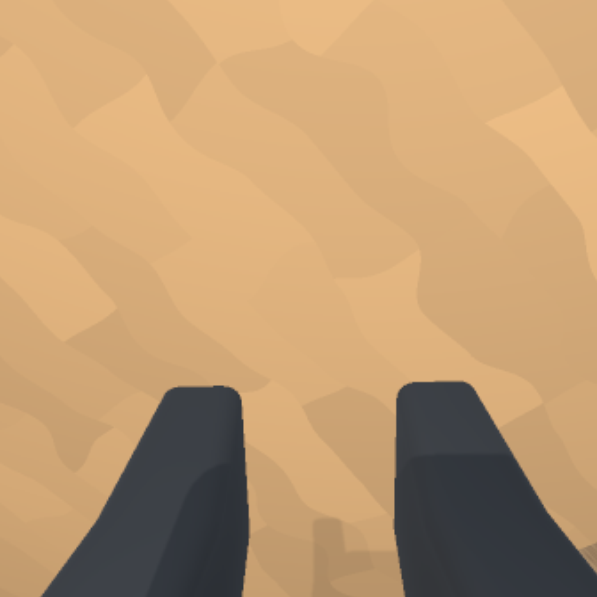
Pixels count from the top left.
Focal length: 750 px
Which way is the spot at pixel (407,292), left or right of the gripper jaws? Right
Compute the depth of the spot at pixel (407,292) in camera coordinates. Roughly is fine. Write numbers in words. Ten inches
